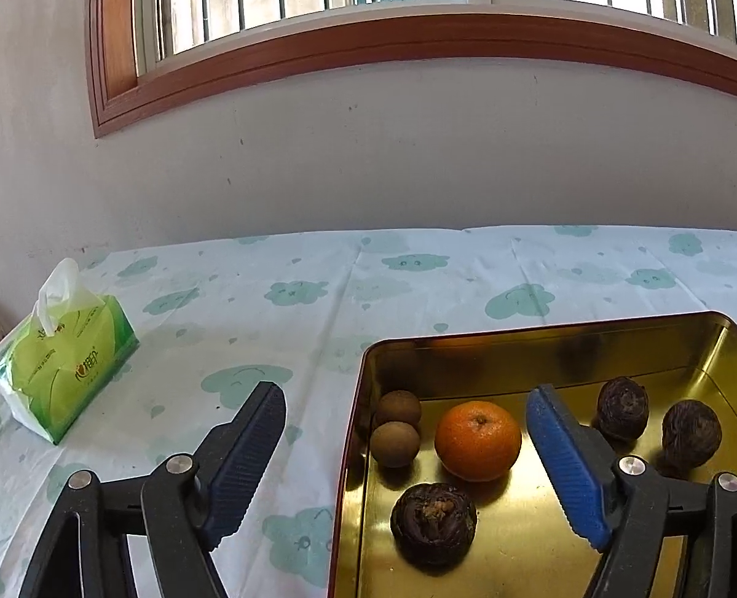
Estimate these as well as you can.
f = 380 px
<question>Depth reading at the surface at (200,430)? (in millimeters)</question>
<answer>222</answer>
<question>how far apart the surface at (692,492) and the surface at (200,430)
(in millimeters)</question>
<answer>253</answer>
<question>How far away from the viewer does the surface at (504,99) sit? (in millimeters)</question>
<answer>463</answer>
